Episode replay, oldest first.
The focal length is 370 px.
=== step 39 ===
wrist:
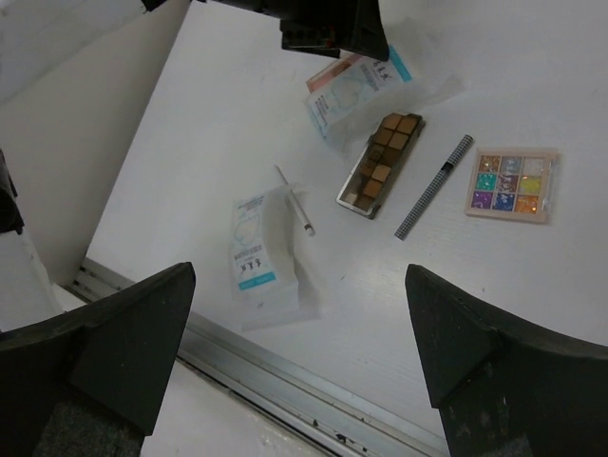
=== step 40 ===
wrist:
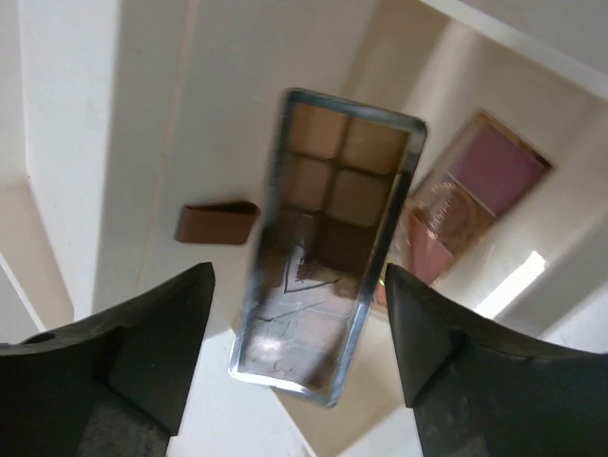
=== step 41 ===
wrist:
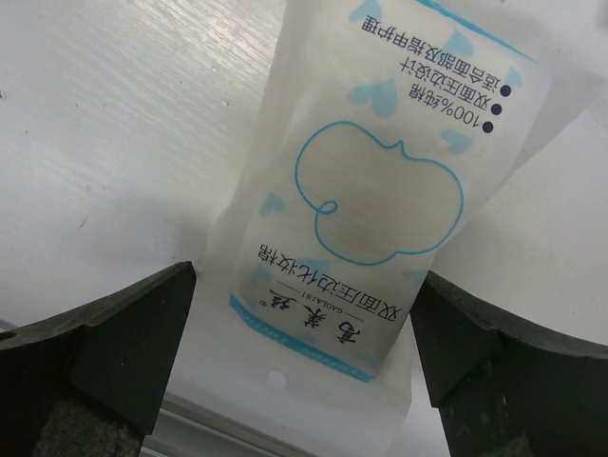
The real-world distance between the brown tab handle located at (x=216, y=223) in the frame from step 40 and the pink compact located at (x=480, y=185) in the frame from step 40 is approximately 13.6 cm.
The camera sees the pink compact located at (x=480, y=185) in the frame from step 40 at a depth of 19.6 cm.
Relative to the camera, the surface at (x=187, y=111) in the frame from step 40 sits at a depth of 12.7 cm.
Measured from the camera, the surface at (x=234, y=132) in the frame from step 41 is 13.9 cm away.
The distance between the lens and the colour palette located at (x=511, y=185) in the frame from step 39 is 35.3 cm.
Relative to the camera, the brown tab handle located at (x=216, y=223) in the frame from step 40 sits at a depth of 17.0 cm.
